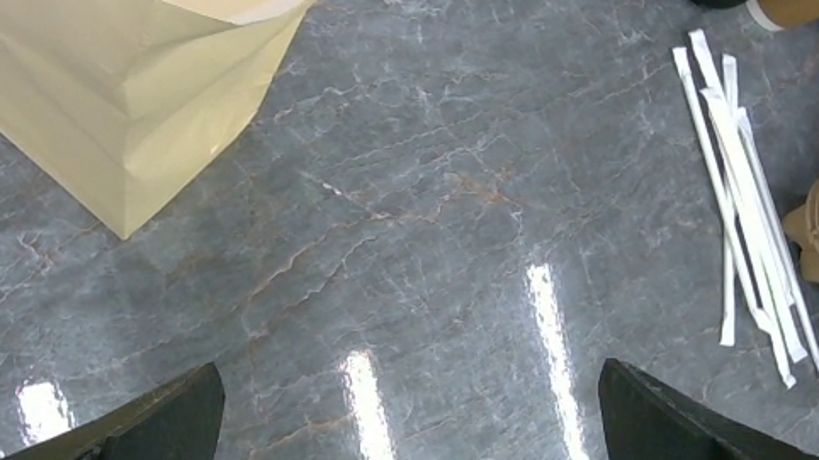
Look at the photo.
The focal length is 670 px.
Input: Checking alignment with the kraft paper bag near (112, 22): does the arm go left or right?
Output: left
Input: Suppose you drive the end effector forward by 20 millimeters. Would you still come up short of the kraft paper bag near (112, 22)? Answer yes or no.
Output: Yes.
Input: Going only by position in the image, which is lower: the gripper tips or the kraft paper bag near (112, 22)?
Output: The gripper tips.
